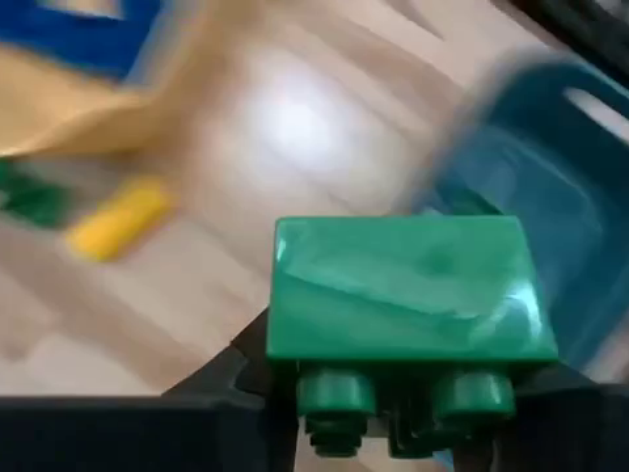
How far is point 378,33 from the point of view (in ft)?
0.95

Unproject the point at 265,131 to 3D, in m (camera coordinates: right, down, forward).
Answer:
(-0.034, -0.071, 0.291)

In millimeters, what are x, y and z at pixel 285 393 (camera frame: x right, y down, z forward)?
(-5, 27, 73)

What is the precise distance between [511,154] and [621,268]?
9.9 centimetres

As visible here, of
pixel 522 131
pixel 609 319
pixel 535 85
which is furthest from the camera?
pixel 522 131

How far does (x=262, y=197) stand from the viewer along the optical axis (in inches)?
11.55

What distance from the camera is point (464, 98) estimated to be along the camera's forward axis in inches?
11.46

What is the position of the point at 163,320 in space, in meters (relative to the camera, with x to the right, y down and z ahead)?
(-0.106, 0.059, 0.296)

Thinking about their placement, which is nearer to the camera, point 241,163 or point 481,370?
point 481,370

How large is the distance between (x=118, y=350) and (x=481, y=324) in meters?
0.29

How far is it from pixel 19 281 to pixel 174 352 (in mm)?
120

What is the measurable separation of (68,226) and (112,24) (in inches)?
5.35

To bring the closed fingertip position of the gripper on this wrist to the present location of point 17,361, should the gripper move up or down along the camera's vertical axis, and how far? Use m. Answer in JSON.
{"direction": "down", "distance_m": 0.069}

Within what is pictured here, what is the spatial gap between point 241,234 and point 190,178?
0.169 ft

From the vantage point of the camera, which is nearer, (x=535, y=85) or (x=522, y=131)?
(x=535, y=85)

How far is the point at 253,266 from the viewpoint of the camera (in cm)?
29.5

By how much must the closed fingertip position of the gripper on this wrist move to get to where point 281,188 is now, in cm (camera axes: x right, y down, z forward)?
(-3.3, -5.2, 18.4)

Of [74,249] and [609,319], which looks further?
[74,249]

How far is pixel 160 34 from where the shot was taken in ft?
0.88

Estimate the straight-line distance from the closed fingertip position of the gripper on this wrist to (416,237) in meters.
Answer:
0.04

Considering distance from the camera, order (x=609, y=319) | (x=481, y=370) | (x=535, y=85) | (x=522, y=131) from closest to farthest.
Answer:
(x=481, y=370)
(x=535, y=85)
(x=609, y=319)
(x=522, y=131)

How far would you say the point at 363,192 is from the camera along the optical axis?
29.3cm

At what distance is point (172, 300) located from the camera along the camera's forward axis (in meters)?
0.30

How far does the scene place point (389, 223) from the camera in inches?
2.81

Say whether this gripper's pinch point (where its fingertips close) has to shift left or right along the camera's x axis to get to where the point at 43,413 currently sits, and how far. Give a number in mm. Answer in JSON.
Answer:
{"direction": "left", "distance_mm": 33}

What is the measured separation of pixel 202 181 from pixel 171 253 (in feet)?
0.18

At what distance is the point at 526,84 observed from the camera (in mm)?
229
